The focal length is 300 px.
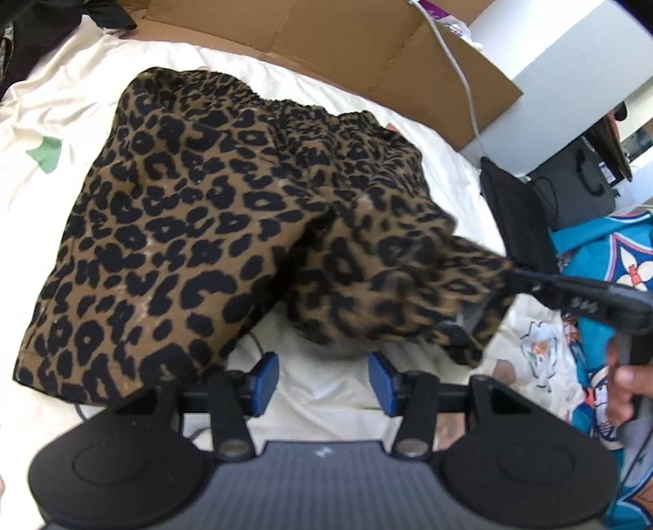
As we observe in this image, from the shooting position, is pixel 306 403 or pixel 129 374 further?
pixel 306 403

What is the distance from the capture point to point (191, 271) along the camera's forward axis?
14.8cm

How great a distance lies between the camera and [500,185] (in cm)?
49.9

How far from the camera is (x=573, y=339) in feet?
1.584

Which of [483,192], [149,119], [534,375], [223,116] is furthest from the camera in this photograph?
[483,192]

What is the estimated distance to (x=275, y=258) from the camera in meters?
0.153

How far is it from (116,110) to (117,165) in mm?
67

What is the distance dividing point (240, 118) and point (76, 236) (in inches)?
7.31

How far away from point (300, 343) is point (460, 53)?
20.74 inches

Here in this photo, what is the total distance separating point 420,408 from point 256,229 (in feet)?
0.402

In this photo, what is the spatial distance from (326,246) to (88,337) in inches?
6.20

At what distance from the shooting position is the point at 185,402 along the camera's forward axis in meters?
0.084

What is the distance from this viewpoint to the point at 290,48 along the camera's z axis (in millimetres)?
422

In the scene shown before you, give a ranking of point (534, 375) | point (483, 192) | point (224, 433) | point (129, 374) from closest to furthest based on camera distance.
1. point (224, 433)
2. point (129, 374)
3. point (534, 375)
4. point (483, 192)

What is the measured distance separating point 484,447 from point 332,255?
14.1 centimetres

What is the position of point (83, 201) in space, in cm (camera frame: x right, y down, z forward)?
(-18.7, -6.4, 17.0)

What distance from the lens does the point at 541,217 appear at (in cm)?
55.3

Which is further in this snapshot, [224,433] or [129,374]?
[129,374]

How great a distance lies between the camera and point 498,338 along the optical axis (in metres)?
0.348

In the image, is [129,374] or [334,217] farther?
[334,217]

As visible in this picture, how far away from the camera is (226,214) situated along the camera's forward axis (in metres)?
0.171

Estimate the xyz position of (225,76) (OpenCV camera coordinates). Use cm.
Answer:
(-11.4, -23.8, 27.0)

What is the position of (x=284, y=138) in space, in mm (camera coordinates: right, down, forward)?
(-42, -155, 289)
